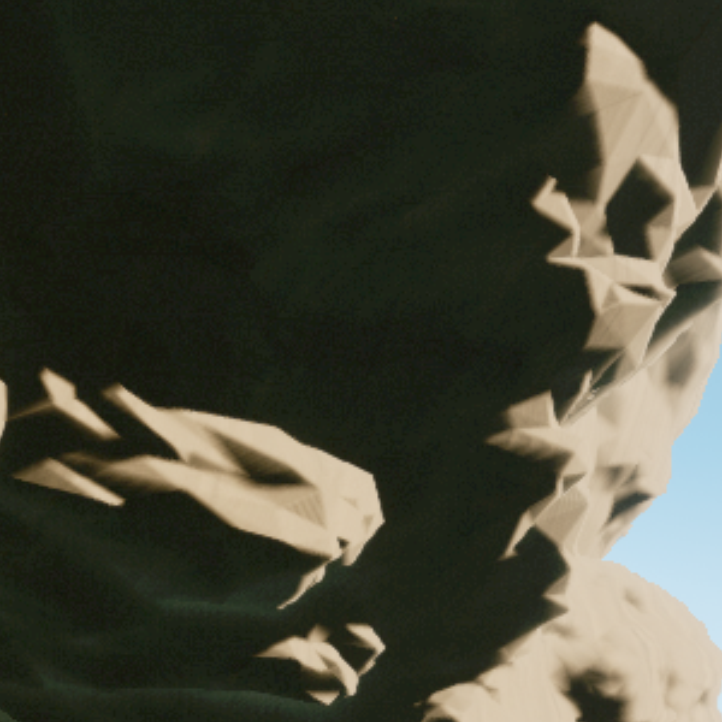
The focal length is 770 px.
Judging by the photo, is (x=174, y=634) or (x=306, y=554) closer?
(x=306, y=554)

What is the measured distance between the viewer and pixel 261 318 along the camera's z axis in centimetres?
1679

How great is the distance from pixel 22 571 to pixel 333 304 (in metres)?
8.82

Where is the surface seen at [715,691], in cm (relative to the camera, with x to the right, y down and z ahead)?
(1118, 1061, 2447)

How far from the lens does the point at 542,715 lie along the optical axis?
20.3 meters

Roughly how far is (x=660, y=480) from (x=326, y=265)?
26.4 meters

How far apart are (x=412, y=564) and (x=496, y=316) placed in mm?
6140

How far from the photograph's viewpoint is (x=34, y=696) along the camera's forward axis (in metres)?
18.7

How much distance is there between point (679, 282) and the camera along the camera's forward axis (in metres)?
21.6

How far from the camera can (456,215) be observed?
17389 mm

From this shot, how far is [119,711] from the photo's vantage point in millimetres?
18207

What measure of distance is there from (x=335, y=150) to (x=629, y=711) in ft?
56.9

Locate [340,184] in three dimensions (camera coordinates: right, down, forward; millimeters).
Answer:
(-526, -3399, 16620)

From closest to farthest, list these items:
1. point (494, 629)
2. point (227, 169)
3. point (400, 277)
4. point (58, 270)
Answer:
1. point (58, 270)
2. point (227, 169)
3. point (400, 277)
4. point (494, 629)

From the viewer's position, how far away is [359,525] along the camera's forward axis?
1431 cm

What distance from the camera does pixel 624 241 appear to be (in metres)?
19.3

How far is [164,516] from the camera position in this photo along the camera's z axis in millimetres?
13046

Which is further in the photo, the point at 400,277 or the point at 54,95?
the point at 400,277

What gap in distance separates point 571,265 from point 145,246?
355 inches

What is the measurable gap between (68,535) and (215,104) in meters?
8.82

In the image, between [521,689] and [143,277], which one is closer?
[143,277]

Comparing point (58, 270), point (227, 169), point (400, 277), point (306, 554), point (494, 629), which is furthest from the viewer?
point (494, 629)

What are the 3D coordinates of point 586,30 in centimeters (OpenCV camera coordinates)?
(420, -616, 1720)
